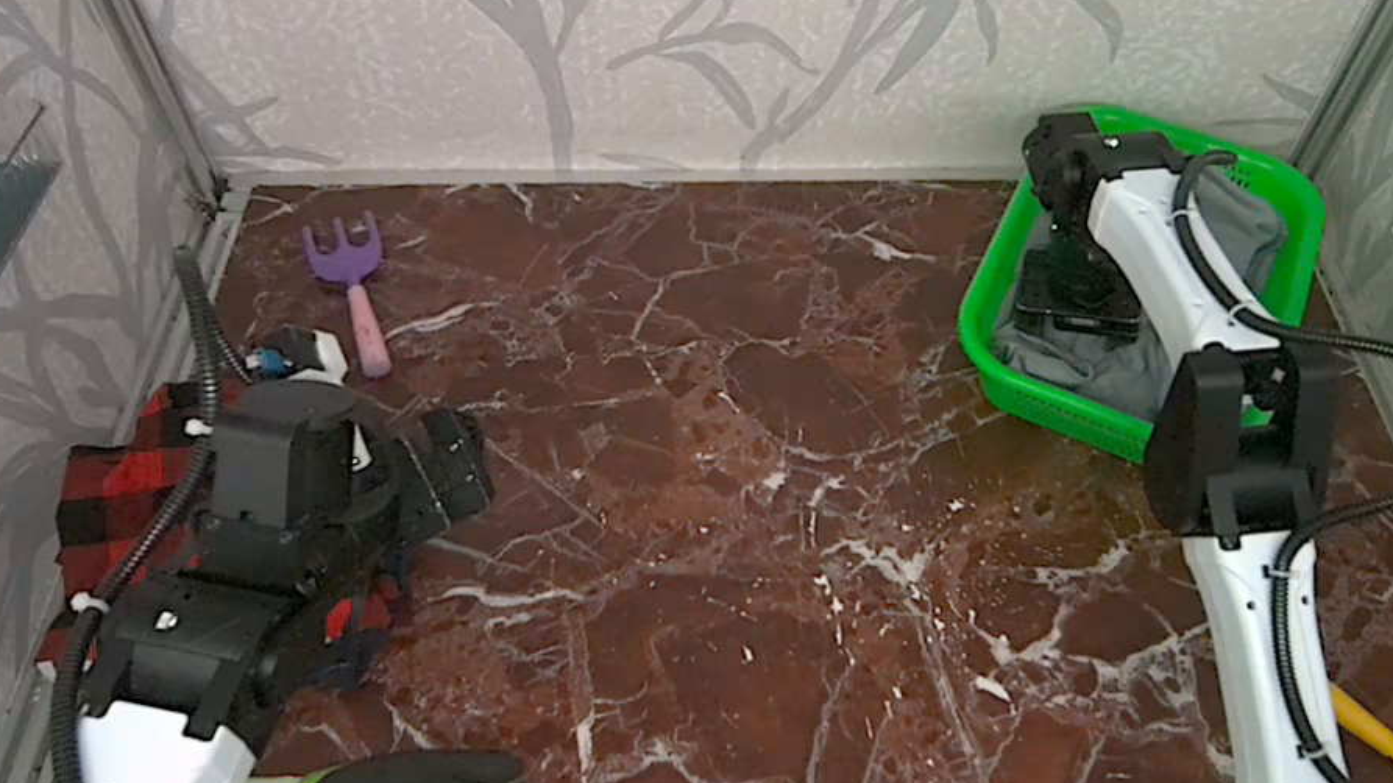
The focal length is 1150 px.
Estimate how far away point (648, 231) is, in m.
1.21
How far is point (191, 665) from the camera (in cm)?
49.8
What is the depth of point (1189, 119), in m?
1.24
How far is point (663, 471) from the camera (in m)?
1.02
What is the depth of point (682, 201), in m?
1.24
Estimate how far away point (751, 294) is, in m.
1.15
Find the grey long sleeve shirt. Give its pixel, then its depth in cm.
(1236, 216), 109.5 cm
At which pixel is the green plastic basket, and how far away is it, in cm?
(1306, 208), 110.0 cm
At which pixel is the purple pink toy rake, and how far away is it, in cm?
(350, 259), 117.0 cm
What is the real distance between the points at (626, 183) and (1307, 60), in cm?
72.3
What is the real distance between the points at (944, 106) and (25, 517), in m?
0.94
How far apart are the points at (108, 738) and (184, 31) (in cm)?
83.5
